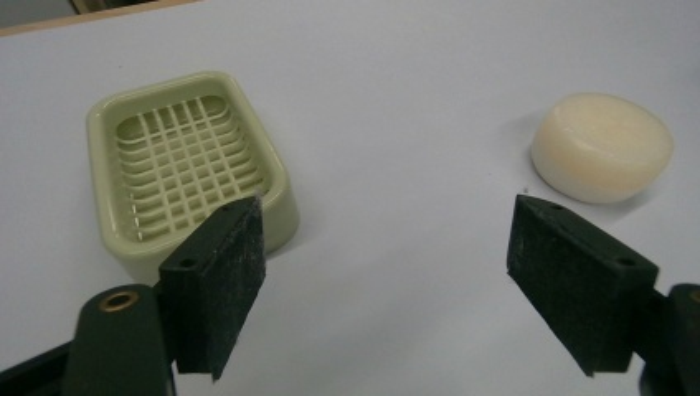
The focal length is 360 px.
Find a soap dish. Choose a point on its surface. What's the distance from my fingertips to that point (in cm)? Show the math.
Where the fingertips would meet: pixel (380, 222), depth ≈ 11.4 cm
Soap dish: pixel (184, 154), depth ≈ 20.4 cm
Ahead = object depth - fingertip depth = 20.4 - 11.4 = 9.0 cm
Right of the fingertips ≈ -10.4 cm
Down from the fingertips ≈ -3.3 cm
Distance = √(ahead² + right² + down²) = √(9.0² + (-10.4)² + (-3.3)²) = 14.1 cm
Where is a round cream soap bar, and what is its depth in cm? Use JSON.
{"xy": [601, 152], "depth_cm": 18.6}
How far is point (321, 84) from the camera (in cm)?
27.0
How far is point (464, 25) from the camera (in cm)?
32.8
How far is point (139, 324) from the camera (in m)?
0.058
